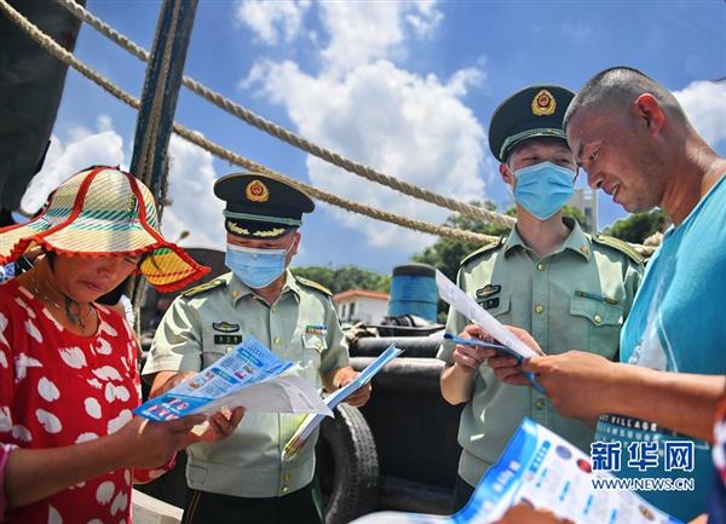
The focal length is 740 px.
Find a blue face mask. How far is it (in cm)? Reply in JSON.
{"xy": [255, 264], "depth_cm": 178.3}
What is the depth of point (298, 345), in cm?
178.5
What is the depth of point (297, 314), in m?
1.826
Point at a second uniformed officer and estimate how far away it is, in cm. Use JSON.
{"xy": [533, 286], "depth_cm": 157.5}
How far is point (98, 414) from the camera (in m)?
1.325
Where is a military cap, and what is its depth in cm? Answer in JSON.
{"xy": [260, 205], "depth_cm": 185.7}
